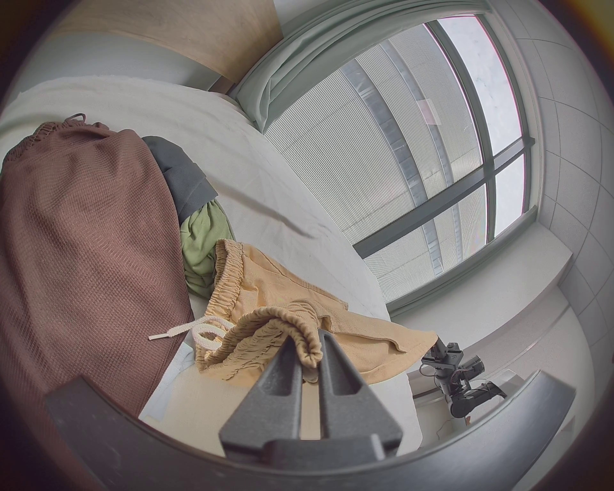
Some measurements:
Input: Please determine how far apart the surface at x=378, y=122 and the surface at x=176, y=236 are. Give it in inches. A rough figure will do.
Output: The straight-line distance between the surface at x=378, y=122 and the surface at x=176, y=236 is 51 in.
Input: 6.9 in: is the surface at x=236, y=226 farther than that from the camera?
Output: yes
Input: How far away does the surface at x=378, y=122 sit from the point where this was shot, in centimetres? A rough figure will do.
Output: The camera is separated from the surface at x=378, y=122 by 90 cm.
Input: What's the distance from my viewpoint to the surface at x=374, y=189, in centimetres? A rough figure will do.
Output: The camera sees the surface at x=374, y=189 at a depth of 119 cm.
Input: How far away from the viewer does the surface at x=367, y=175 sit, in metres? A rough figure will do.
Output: Looking through the camera, the surface at x=367, y=175 is about 1.12 m away.
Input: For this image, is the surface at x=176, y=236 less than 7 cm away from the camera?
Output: no
